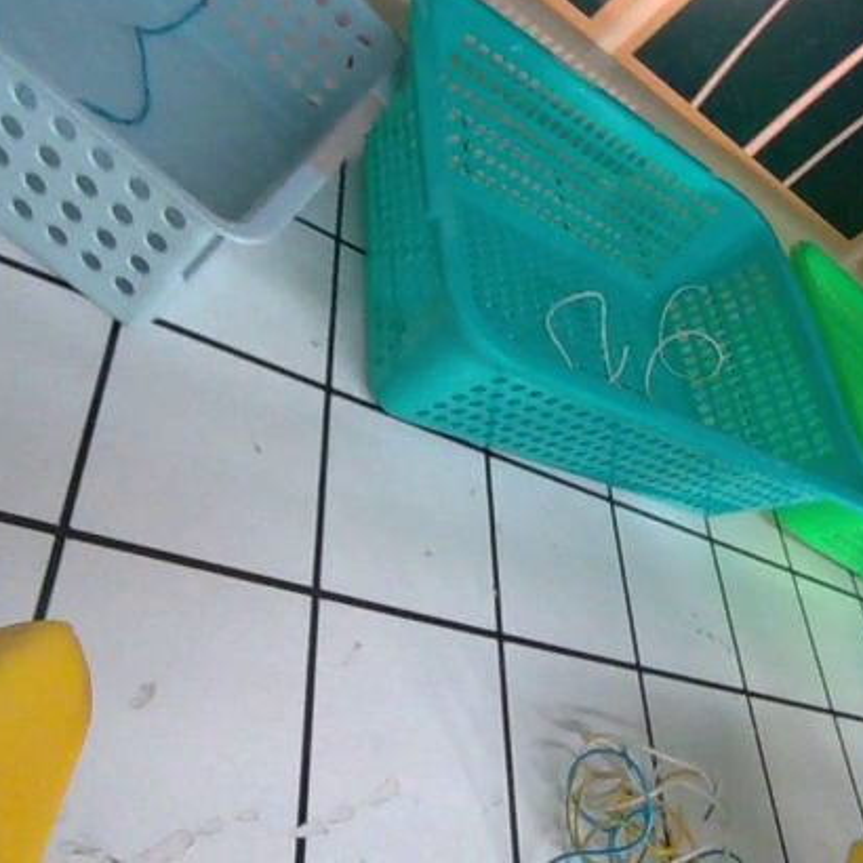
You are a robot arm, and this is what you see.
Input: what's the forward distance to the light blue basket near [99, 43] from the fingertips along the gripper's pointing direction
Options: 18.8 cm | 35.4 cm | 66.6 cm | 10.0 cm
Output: 35.4 cm
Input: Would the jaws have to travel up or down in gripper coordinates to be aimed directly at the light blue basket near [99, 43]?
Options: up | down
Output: up
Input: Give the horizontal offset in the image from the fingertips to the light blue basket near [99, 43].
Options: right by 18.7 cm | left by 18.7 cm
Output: left by 18.7 cm
